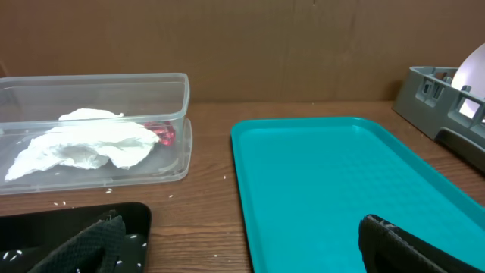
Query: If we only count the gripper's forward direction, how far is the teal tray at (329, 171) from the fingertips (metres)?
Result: 0.254 metres in the pointing direction.
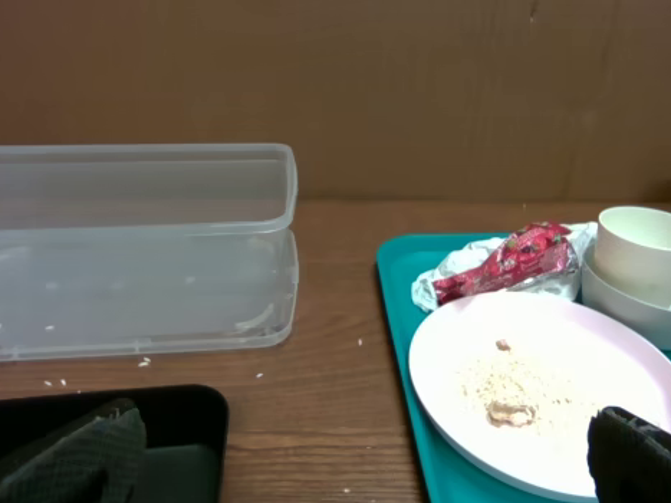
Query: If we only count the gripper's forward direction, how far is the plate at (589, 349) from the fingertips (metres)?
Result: 0.220 metres in the pointing direction.
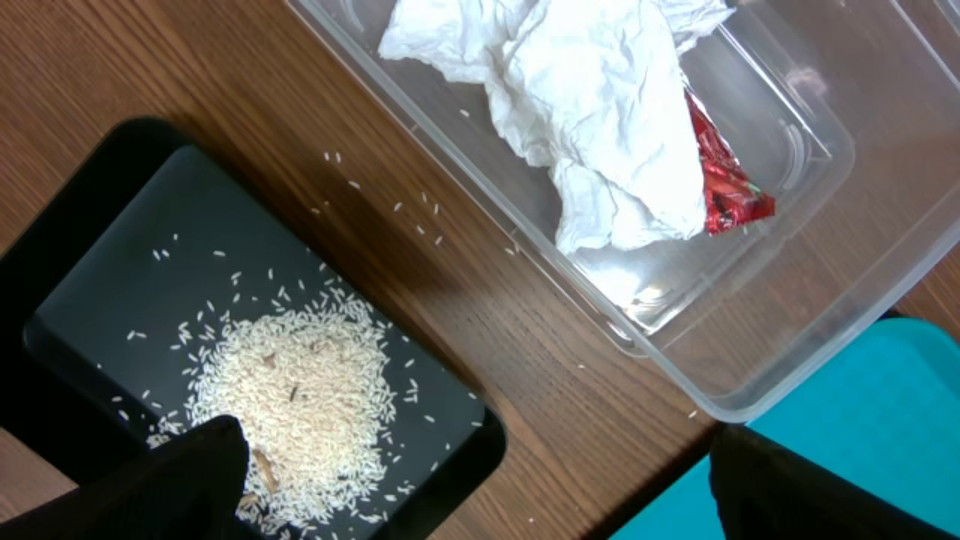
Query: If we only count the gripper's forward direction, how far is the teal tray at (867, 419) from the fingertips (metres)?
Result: 0.178 metres in the pointing direction.
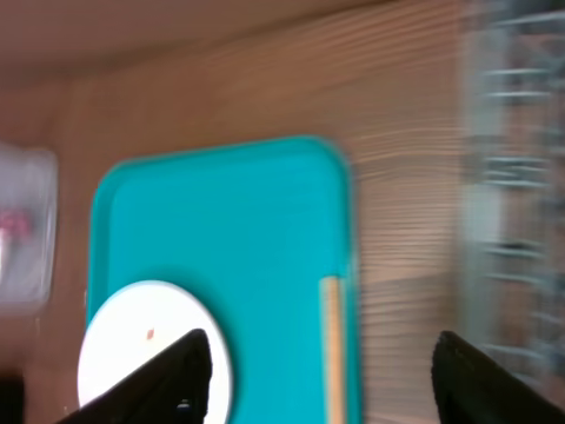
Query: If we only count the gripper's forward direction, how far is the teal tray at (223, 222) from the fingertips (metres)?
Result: 0.277 metres in the pointing direction.
